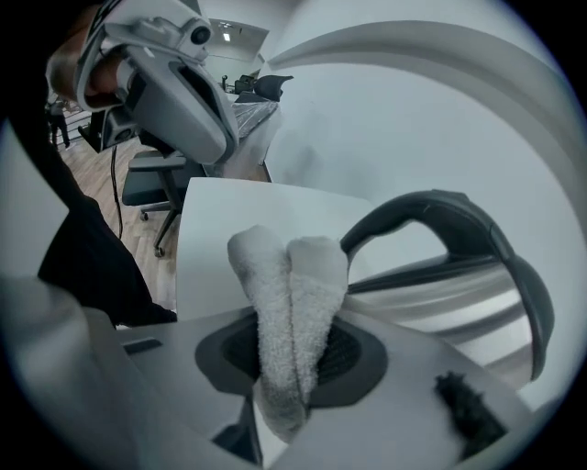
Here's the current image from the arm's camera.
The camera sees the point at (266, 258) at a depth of 8.8 cm.
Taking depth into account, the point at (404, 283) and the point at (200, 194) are 31.3 cm apart.
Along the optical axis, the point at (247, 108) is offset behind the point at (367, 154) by 8.1 cm.
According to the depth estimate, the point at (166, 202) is 67.7 cm from the camera.
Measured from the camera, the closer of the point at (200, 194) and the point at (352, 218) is the point at (200, 194).
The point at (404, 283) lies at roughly 8.7 cm from the camera.
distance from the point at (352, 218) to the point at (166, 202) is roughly 102.5 cm
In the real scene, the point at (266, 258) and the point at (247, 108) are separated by 91.9 cm, point to point.
